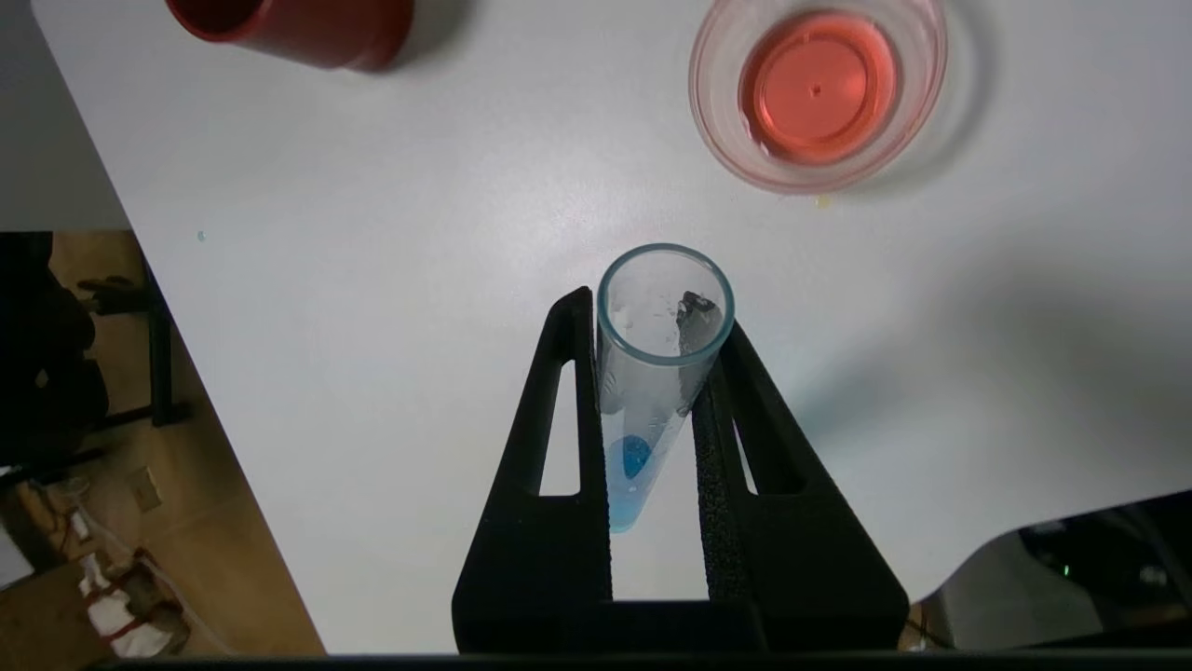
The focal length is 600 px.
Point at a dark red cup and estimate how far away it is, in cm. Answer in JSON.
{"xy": [329, 34], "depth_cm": 28.3}
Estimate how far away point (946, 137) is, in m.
0.242
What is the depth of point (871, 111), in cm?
25.0
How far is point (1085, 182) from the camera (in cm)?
22.7
